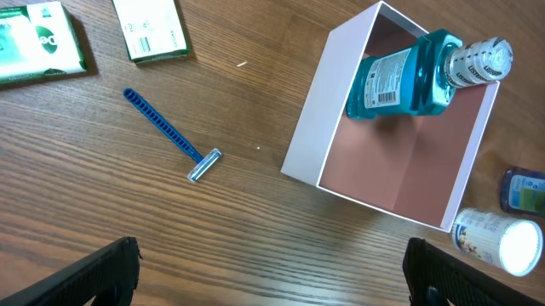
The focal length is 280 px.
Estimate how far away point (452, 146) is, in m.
0.348
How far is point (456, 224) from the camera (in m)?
0.439
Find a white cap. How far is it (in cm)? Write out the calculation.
Pixel: (479, 62)
Opposite edges: (474, 43), (484, 83)
Size in the image = √((484 − 474)² + (83 − 43)²) = 41 px
Real size ≈ 3.2 cm
Distance from the camera = focal length × real size ÷ size in the image = 280 × 3.2 ÷ 41 = 21.9 cm
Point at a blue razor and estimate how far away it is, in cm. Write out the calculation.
Pixel: (205, 161)
Opposite edges: (127, 88), (207, 168)
Size in the image = √((207 − 127)² + (168 − 88)²) = 113 px
Real size ≈ 11.3 cm
Distance from the camera = focal length × real size ÷ size in the image = 280 × 11.3 ÷ 113 = 28.0 cm
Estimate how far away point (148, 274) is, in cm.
30.0
